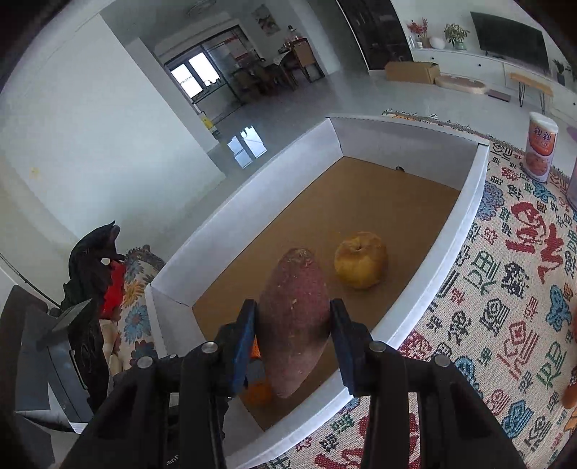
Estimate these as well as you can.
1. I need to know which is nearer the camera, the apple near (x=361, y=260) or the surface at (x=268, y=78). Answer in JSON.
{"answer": "apple near (x=361, y=260)"}
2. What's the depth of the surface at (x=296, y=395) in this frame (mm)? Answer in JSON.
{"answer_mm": 215}
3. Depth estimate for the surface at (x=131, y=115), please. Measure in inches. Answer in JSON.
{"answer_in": 45.5}
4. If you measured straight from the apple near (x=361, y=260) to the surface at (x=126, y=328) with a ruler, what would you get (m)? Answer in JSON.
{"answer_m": 0.804}
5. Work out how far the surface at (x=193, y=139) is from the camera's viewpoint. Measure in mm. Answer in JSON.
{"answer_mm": 1569}
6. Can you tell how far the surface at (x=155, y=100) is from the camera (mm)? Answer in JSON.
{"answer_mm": 1201}
